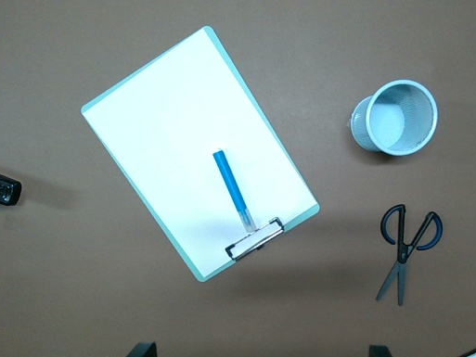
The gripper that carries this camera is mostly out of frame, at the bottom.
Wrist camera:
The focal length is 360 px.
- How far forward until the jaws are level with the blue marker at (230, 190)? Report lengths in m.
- The blue marker at (230, 190): 0.375 m.
